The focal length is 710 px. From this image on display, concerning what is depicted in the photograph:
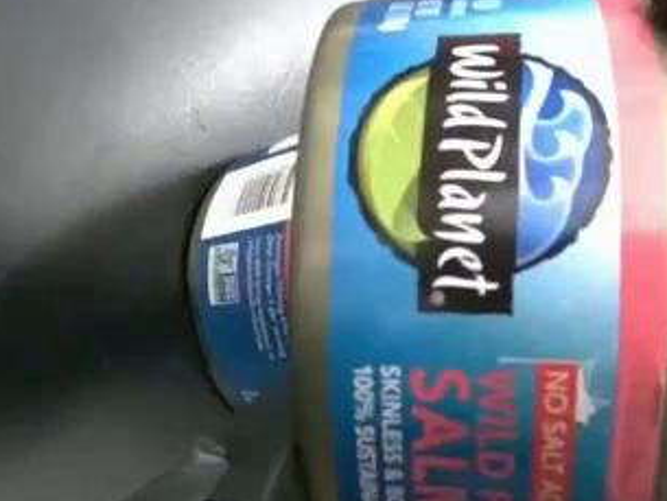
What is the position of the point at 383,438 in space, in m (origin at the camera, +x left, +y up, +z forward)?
(-0.005, -0.019, 0.070)

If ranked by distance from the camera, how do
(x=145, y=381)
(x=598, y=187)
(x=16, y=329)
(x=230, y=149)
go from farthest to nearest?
(x=230, y=149) > (x=145, y=381) > (x=16, y=329) > (x=598, y=187)

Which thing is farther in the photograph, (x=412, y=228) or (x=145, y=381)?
(x=145, y=381)

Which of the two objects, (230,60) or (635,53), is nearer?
(635,53)

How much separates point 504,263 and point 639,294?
1.2 centimetres

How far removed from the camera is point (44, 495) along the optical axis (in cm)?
13.7

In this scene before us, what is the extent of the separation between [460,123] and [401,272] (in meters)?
0.016

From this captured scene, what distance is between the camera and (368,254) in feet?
0.225

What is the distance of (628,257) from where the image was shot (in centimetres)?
6.1

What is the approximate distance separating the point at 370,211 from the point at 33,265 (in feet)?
0.310

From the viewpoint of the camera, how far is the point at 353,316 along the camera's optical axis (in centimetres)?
6.8

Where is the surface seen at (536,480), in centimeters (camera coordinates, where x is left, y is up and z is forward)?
(-2.0, -2.2, 6.7)

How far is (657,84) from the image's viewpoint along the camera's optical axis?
6.5cm

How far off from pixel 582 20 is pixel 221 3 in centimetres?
14.0

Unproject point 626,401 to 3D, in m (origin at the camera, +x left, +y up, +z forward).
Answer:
(-0.027, -0.014, 0.062)

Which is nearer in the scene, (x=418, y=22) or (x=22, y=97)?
(x=418, y=22)

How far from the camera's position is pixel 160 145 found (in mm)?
171

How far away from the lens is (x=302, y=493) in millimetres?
76

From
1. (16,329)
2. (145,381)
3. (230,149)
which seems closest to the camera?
(16,329)

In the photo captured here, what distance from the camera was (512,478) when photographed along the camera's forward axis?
2.66 inches

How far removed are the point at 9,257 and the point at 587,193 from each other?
11.2 cm

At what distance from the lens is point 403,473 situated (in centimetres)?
7.1
